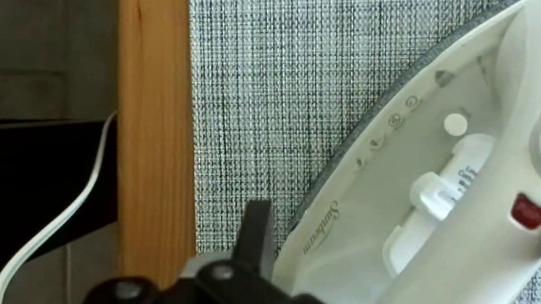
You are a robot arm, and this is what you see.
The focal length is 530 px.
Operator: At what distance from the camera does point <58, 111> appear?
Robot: 92.6 centimeters
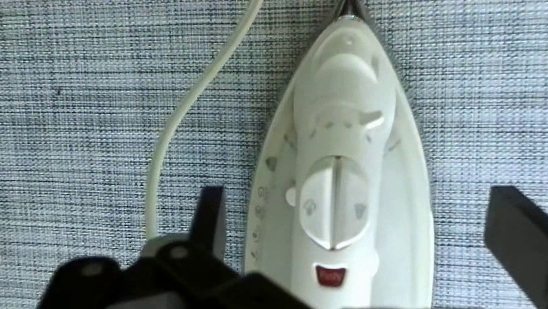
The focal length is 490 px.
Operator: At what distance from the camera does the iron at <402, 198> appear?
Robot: 26.4 centimeters
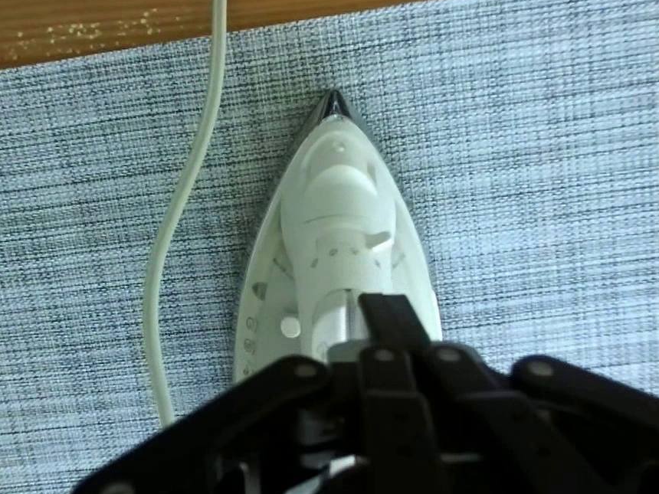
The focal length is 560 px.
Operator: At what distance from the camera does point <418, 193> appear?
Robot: 29.5 centimeters
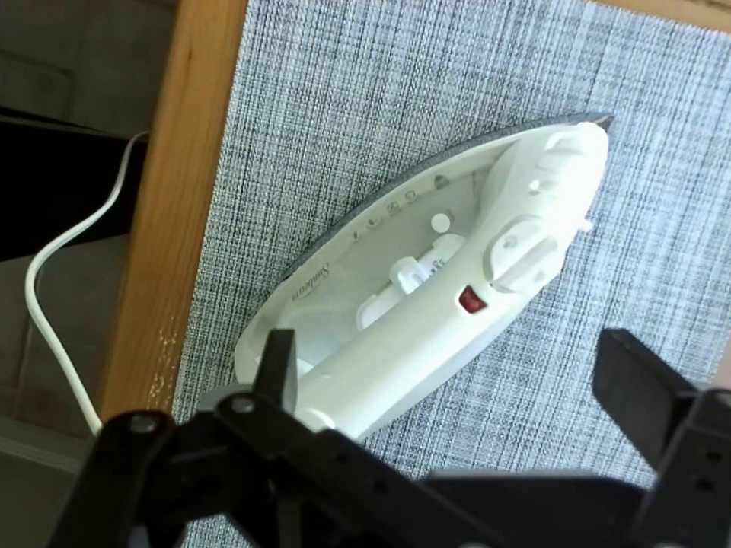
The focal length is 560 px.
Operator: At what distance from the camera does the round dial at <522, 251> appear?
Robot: 23.2 centimeters
